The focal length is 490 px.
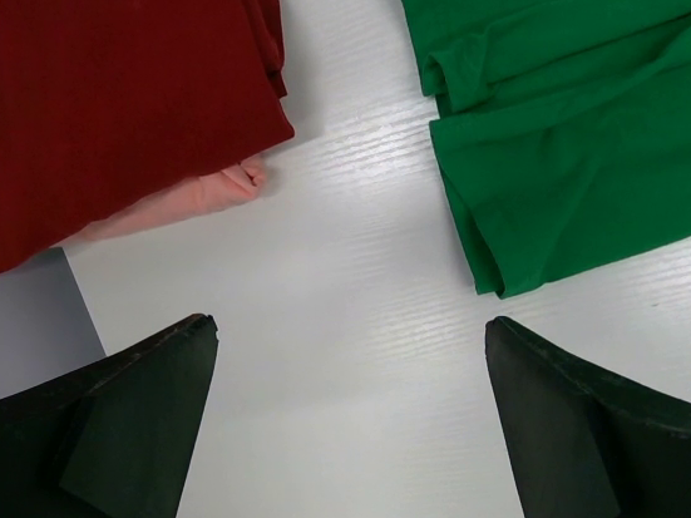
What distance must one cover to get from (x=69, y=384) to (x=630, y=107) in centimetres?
26.5

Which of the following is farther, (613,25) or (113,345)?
(113,345)

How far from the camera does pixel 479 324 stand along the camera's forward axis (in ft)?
0.95

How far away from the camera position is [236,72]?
238 millimetres

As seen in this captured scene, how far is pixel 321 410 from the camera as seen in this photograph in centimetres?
32.9

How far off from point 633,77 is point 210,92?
0.20 m

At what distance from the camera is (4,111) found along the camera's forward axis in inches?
10.14

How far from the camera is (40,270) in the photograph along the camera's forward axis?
0.36 meters

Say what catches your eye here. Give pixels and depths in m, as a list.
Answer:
- pale pink t-shirt (189, 202): 0.296 m

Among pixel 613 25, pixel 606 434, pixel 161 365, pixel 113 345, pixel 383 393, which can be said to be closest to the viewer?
pixel 606 434

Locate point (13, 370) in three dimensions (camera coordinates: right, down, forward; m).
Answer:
(-0.218, 0.073, 0.327)

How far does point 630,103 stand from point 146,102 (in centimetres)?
24.1

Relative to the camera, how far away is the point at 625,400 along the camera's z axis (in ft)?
0.25

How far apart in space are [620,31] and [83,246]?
0.35 m

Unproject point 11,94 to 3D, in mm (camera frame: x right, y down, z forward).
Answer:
(-168, -83, 255)

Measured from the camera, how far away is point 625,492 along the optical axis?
0.215ft

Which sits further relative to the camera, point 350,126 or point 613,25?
point 350,126

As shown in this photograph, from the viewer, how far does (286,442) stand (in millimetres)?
342
